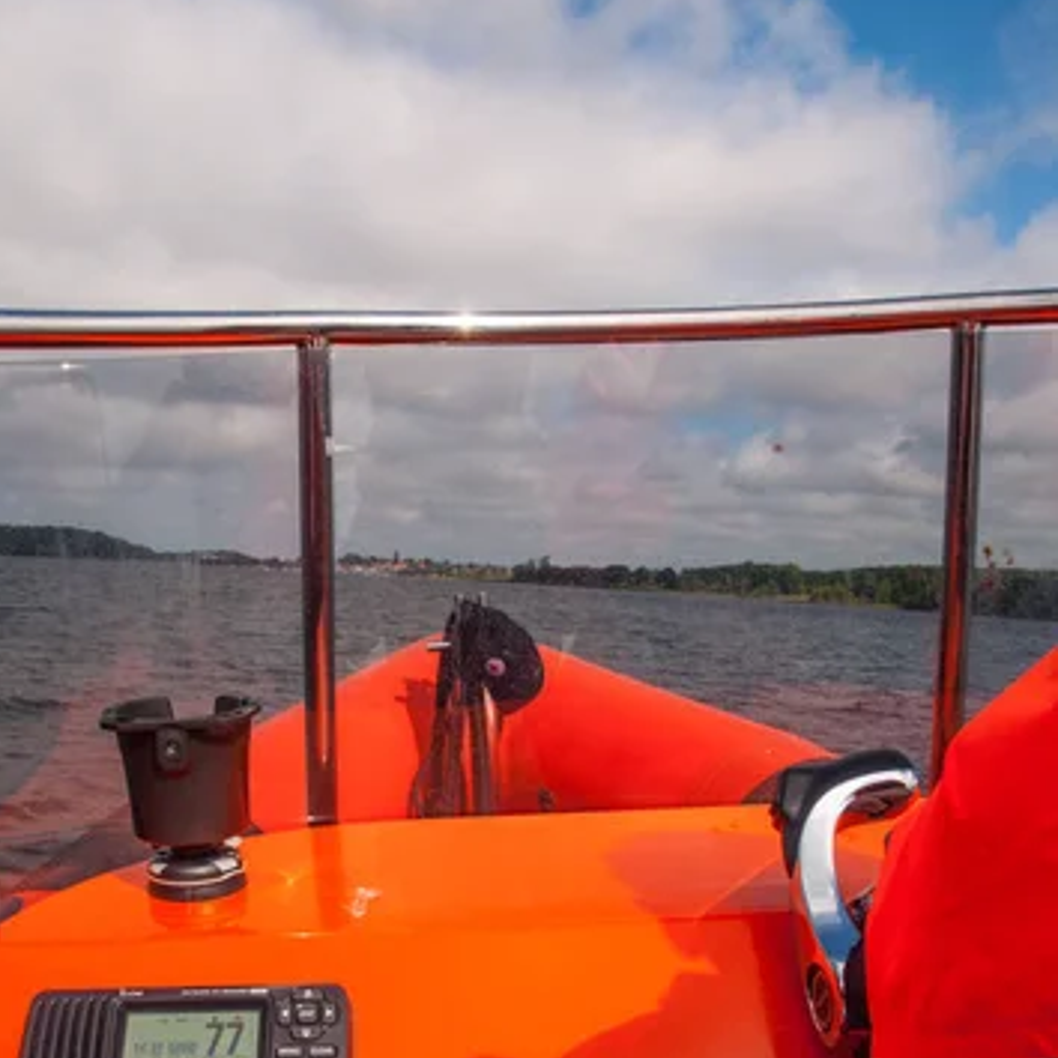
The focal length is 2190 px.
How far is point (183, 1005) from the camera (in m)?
1.42
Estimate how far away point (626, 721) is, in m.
1.79
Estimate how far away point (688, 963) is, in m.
1.45
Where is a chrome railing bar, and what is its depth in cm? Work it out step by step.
Pixel: (318, 578)
Opposite edges: (318, 339), (318, 823)
Span in the image = 823 - 339 = 484 px
Real span ≈ 36.5 cm
Distance from the camera = focal length · real span / span in the image = 2190 · 36.5 / 484 = 165.2 cm
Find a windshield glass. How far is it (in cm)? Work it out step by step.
Pixel: (118, 581)
Opposite edges: (4, 910), (177, 360)
Span in the image = √((177 - 4)² + (910 - 360)²) = 577 px
Real span ≈ 42.6 cm
Distance from the camera = focal length · real span / span in the image = 2190 · 42.6 / 577 = 161.7 cm
